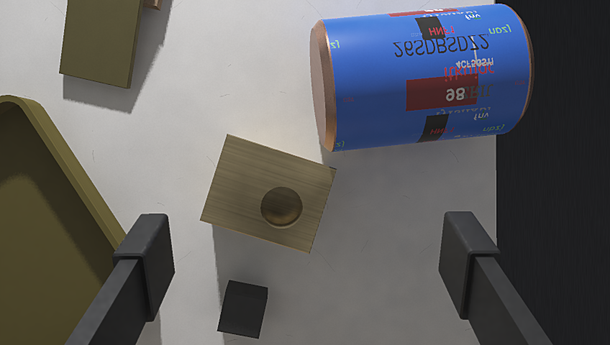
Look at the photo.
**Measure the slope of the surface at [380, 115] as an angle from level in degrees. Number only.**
32

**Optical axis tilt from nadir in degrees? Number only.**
5

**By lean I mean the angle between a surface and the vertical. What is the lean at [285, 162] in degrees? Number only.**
90

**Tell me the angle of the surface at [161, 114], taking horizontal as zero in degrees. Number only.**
0

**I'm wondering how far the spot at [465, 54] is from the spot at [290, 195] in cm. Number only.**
12

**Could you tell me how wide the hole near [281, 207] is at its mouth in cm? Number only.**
2

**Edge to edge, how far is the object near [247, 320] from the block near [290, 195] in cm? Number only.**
4

